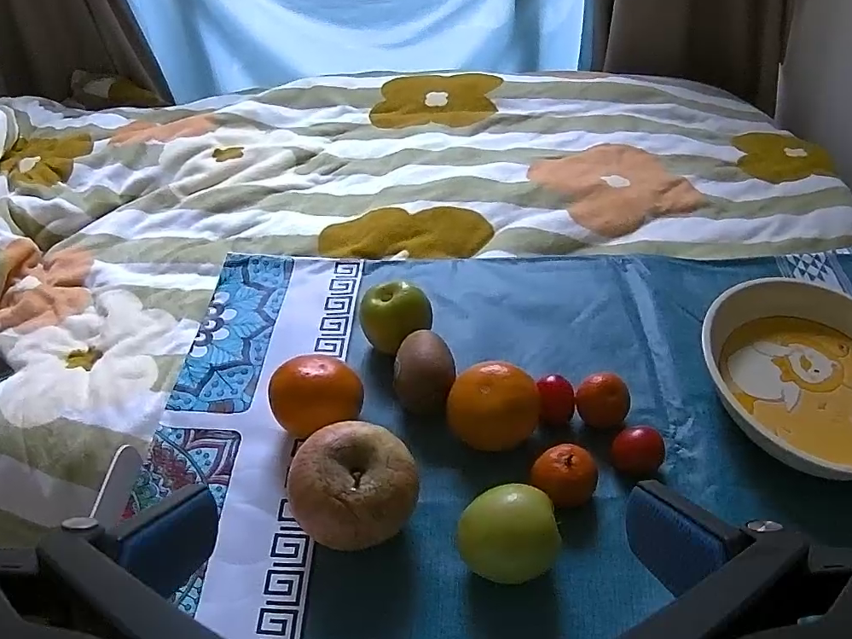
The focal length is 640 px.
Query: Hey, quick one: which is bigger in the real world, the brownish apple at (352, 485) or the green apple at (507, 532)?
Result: The brownish apple.
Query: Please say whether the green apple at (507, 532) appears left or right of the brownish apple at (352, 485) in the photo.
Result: Right.
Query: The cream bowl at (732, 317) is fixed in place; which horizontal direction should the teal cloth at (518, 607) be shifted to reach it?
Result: Right.
